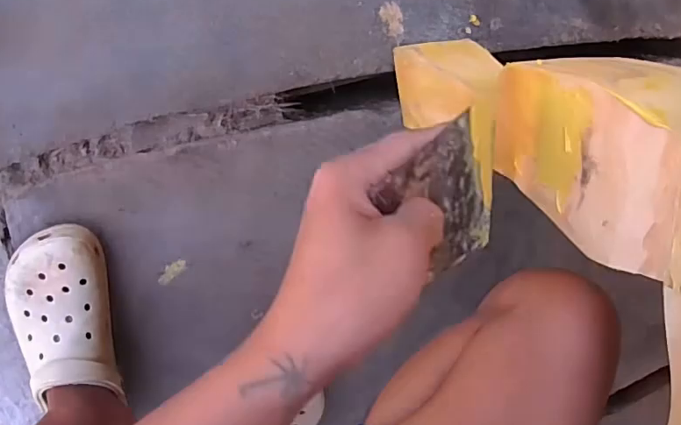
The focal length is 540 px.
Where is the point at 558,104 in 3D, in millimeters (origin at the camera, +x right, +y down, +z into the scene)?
(112, -58, 262)

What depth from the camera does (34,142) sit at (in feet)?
1.425

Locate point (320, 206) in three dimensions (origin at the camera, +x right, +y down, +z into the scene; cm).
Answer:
(-0.9, -0.2, 23.2)

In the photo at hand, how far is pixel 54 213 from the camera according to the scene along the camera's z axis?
1.518 ft

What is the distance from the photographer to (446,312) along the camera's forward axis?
0.640 meters

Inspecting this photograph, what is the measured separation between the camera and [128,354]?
52.9cm

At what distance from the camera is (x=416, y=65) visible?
18.32 inches

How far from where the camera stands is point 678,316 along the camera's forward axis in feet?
0.746

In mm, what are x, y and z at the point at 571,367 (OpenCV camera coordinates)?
(173, 115, 369)

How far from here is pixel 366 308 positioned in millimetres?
212

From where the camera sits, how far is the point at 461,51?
1.511ft

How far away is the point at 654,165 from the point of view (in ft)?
0.720
